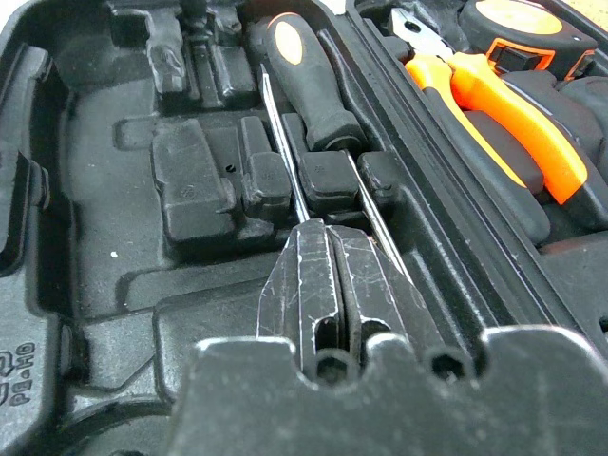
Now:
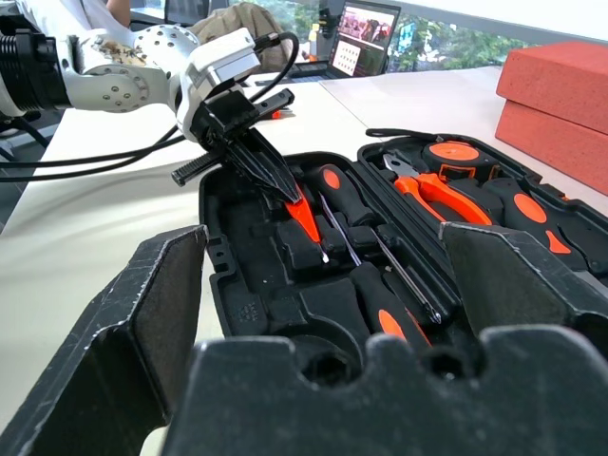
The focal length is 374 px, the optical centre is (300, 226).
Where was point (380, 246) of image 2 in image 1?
[362, 200]
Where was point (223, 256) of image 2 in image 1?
[0, 207]
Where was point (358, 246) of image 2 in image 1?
[318, 198]
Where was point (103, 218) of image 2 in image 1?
out of view
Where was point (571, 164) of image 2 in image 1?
out of view
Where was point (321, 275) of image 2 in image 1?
[233, 253]
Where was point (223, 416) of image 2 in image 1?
on the gripper
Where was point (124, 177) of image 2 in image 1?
out of view
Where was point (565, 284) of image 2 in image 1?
on the gripper
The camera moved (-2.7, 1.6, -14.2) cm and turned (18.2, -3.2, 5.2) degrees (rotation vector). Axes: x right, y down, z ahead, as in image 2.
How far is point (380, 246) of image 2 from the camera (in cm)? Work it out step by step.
In image 1: (362, 200)
Lens distortion: small
Corrected for the turn = (362, 200) rotated by (-18.2, 3.2, -5.2) degrees = (389, 314)
Disparity in y = 314 − 246 = 68 px
Pixels from centre = 314 − 226 = 88 px
Depth = (focal length × move down − pixels from centre × move ahead) / disparity = (374 × 1.6 − 88 × (-14.2)) / 68 = (598.4 − (-1249.6)) / 68 = 1848 / 68 = 27.2 cm
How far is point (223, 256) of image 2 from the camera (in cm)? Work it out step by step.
In image 1: (0, 207)
Lens distortion: too large to triangulate
Depth ≈ 24.6 cm
